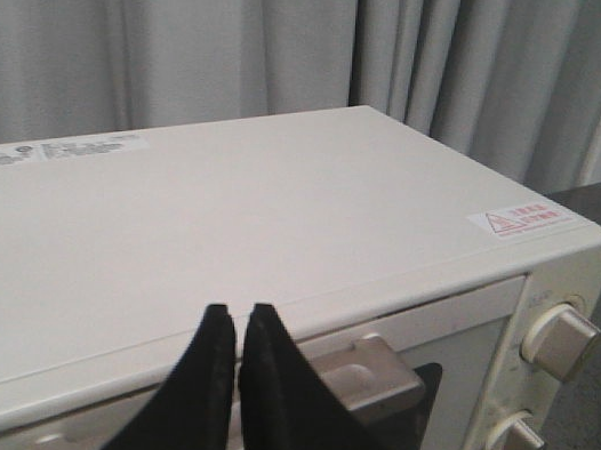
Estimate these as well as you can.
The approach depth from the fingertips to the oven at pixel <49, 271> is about ninety-five millimetres.
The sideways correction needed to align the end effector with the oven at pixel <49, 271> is seventy-two millimetres left.
